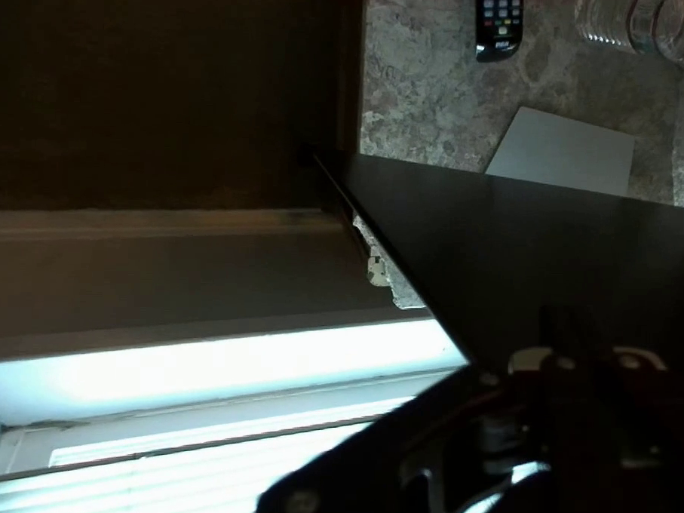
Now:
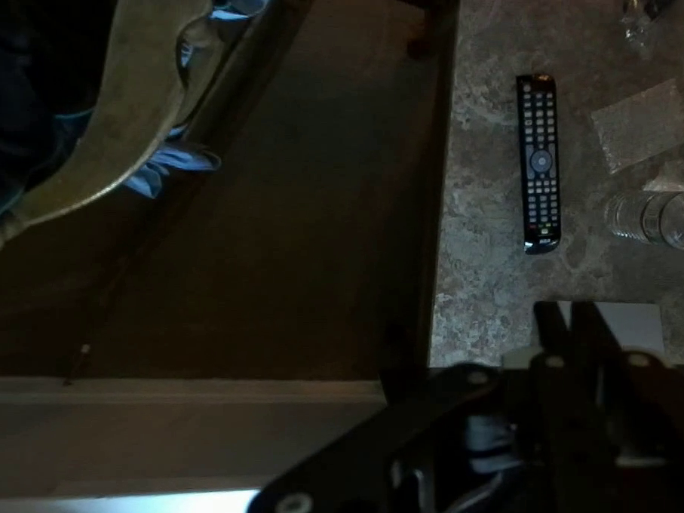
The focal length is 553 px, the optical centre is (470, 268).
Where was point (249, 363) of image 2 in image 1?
[130, 190]
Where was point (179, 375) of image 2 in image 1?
[40, 206]
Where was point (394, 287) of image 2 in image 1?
[301, 100]
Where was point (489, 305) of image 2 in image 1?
[429, 128]
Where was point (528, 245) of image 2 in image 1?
[479, 49]
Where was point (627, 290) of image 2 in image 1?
[591, 110]
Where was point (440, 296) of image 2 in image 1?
[368, 115]
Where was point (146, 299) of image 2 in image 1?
out of view
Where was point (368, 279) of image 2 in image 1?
[268, 89]
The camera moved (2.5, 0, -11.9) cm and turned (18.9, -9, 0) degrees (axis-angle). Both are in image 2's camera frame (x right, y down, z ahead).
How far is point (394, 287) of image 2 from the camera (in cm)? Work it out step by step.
In image 1: (301, 100)
Lens distortion: small
Corrected for the turn = (301, 100) rotated by (-18.9, 9, 0) degrees = (398, 290)
Parallax in x = 398 - 394 = 4 px, too small to triangulate
Depth by eye: about 121.2 cm
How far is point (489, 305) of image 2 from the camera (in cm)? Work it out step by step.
In image 1: (429, 128)
Lens distortion: small
Corrected for the turn = (429, 128) rotated by (-18.9, 9, 0) degrees = (517, 314)
Parallax in x = 517 - 489 = 28 px
Pixels from centre = 517 - 470 = 47 px
Depth = (focal length * move right - pixels from centre * move ahead) / parallax = (553 * 2.5 - 47 * (-11.9)) / 28 = (1382.5 - (-559.3)) / 28 = 1941.8 / 28 = 69.3 cm
